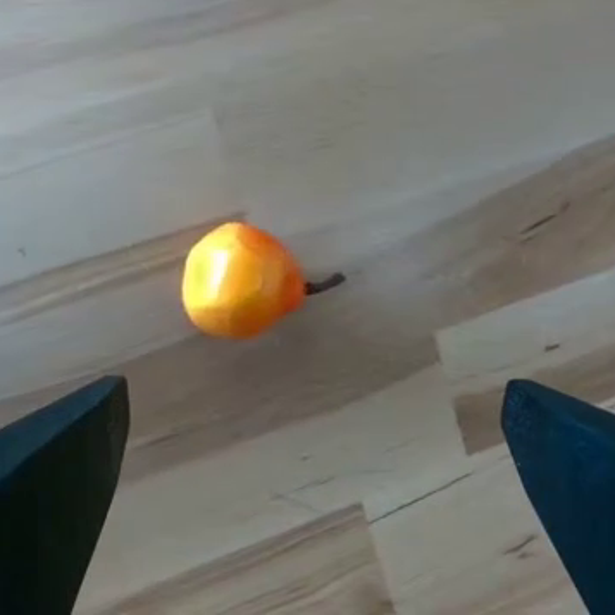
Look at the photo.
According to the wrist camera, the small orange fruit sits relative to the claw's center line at 1 centimetre up.
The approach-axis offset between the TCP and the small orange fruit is 5 centimetres.
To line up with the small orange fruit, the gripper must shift left.
